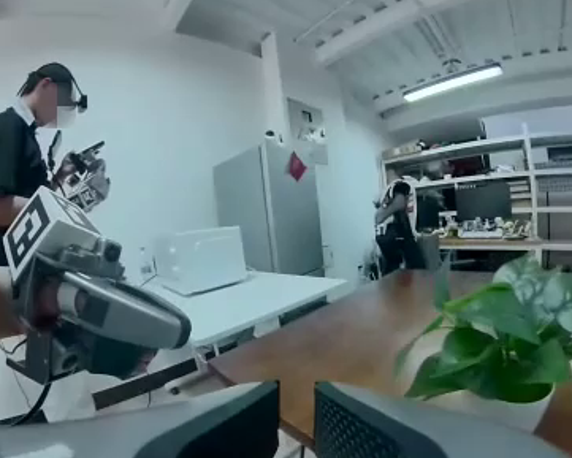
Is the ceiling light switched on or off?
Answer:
The ceiling light is switched on.
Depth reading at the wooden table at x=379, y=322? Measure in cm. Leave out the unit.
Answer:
53.5
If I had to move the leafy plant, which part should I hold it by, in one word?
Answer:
Pot
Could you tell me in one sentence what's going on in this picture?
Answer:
A gripper's dark fingers reach toward a brown table with a leafy potted plant, in a white-walled room where two people stand near a fridge, a white table and some shelves.
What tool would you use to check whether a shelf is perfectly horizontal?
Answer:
A spirit level
